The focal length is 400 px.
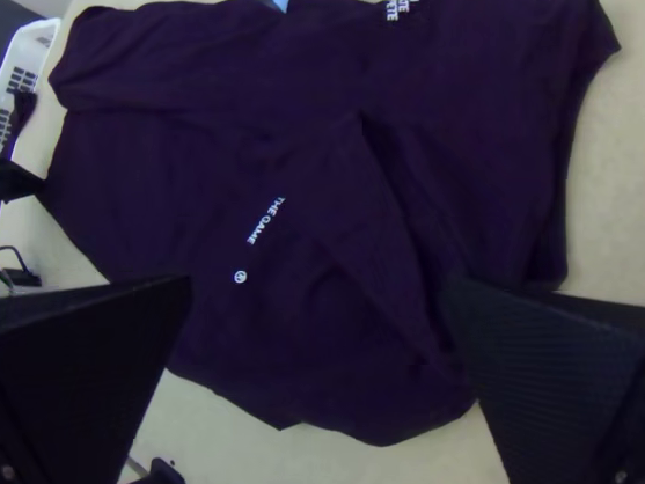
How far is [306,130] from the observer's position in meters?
0.279

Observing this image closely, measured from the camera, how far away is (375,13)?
257 millimetres

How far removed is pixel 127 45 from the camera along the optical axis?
0.397 meters

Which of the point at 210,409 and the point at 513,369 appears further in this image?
the point at 210,409

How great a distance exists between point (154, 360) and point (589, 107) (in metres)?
0.282

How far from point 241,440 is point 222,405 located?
3.6cm

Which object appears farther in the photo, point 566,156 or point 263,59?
point 263,59

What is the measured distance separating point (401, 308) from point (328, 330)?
0.057 metres

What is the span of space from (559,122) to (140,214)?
37.9 cm

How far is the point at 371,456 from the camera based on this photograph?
0.268 m

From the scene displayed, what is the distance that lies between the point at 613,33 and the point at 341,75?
8.09 inches

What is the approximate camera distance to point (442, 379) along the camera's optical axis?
220mm

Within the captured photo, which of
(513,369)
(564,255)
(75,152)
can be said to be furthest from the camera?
(75,152)

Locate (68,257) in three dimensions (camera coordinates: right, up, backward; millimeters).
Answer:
(-337, -32, -455)

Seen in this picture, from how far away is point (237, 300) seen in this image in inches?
11.37

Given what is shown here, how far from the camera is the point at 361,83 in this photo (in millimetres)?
272

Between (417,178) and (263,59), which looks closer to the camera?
(417,178)

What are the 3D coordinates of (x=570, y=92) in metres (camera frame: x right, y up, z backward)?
(0.160, 0.090, -0.206)

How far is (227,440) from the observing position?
1.065 ft

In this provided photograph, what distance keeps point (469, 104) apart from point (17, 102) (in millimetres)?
748

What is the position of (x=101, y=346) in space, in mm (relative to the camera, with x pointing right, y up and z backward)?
(-42, -21, -66)

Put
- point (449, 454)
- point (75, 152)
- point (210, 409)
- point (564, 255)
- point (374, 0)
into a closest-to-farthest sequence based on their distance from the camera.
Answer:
point (564, 255), point (449, 454), point (374, 0), point (210, 409), point (75, 152)

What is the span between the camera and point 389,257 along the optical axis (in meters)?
0.237
